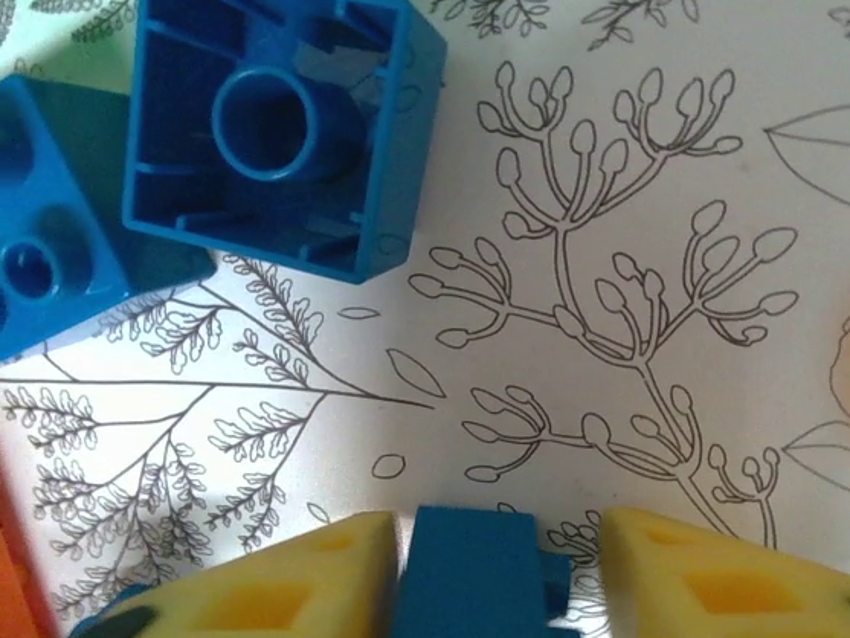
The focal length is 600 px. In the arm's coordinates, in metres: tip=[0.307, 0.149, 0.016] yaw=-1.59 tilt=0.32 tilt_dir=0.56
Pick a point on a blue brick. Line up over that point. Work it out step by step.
Blue brick: at (475, 586)
Going straight down, the gripper lands at: (500, 536)
Offset right in the image ~ -0.001 m
Offset up in the image ~ 0.001 m
Image right, in the arm's axes = (cos(yaw), sin(yaw)) = (cos(-1.59), sin(-1.59)) = (-0.019, -1.000)
Image up, in the arm's axes = (-sin(yaw), cos(yaw)) = (1.000, -0.019)
Move = offset right * image right + offset up * image up = -0.001 * (-0.019, -1.000) + 0.001 * (1.000, -0.019) = (0.001, 0.001) m
New position = tip + move = (0.307, 0.149) + (0.001, 0.001) = (0.308, 0.150) m
Distance to move = sqrt(0.001**2 + 0.001**2) = 0.001 m
Lined up before moving (within 0.02 m)? 0.001 < 0.02, so yes
